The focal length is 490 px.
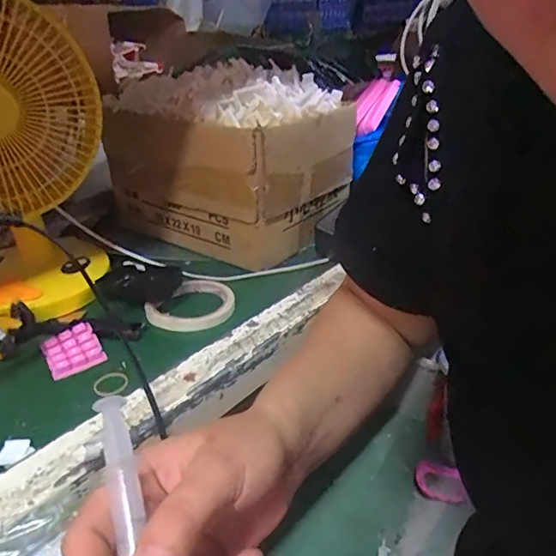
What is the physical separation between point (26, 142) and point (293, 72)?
1.204 ft

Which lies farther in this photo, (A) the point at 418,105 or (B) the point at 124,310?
(B) the point at 124,310

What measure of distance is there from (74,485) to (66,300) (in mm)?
263

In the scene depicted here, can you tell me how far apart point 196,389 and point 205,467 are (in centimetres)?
20.6

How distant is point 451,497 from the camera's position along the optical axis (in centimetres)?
112.3

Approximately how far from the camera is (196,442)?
24.1 cm

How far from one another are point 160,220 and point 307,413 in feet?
1.62

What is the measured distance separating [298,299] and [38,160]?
313 millimetres

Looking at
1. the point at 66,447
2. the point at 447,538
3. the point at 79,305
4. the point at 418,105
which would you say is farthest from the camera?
the point at 447,538

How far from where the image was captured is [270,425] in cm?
26.7

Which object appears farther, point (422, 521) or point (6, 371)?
point (422, 521)

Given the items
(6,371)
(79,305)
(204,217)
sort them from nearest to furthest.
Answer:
(6,371)
(79,305)
(204,217)

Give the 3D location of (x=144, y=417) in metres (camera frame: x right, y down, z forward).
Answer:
(-0.107, 0.112, 0.392)

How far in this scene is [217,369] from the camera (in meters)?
0.44

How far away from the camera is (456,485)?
1135 millimetres

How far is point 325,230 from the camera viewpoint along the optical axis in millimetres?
660

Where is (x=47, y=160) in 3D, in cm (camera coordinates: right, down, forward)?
(-24.6, -12.6, 52.1)

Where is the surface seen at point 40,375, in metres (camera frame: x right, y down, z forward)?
(-0.223, 0.092, 0.459)

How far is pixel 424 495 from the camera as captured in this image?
1.14 metres

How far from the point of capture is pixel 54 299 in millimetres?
549

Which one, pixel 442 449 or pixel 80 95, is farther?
pixel 442 449

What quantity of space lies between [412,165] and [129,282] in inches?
16.76

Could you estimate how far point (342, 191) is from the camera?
0.73m
